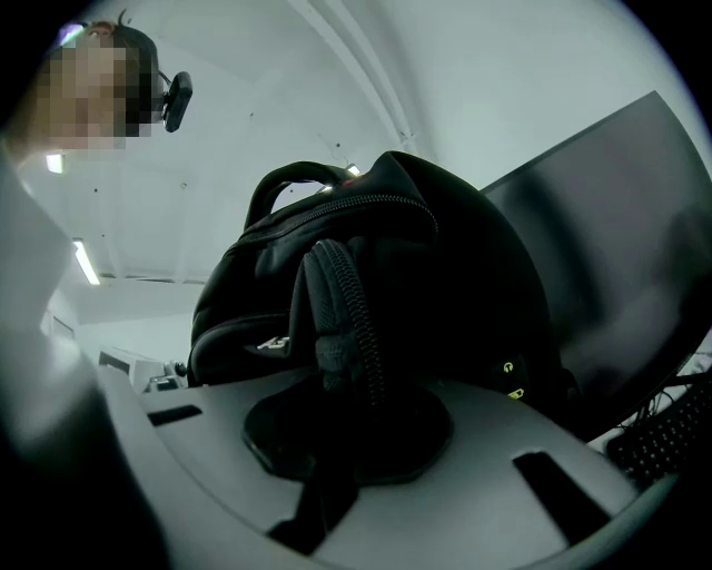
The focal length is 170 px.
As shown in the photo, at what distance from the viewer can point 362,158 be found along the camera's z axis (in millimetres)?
2278

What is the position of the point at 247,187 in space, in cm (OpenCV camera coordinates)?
(-159.0, -137.2, 201.6)

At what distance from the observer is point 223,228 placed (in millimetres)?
2463

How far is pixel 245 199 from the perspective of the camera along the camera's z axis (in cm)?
218.8

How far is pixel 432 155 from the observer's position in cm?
191.3

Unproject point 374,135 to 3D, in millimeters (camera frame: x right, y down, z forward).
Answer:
(255, -2075, 1934)

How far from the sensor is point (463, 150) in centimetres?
121.6

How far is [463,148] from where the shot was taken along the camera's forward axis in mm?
1187

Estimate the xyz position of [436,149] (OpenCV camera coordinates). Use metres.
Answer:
(1.025, -1.683, 1.701)

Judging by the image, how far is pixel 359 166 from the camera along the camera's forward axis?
2.408 metres

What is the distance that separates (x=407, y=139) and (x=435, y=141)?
35.0 cm

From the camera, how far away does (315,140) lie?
1794 millimetres

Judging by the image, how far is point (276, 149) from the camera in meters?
1.699

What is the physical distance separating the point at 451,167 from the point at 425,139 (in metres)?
0.543
